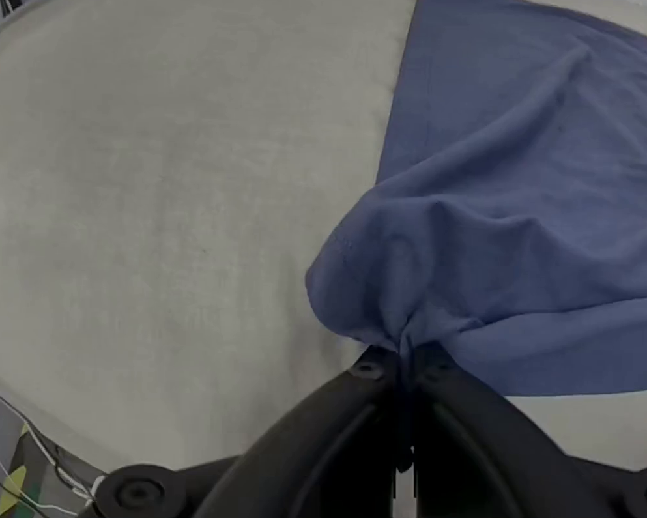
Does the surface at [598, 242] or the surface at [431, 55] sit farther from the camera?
The surface at [431, 55]
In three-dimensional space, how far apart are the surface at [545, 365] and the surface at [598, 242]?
6.3 centimetres
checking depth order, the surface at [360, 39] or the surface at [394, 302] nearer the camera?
The surface at [394, 302]
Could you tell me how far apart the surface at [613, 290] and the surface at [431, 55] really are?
20.2 centimetres
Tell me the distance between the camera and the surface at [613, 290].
11.9 centimetres
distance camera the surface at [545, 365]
11.5 centimetres
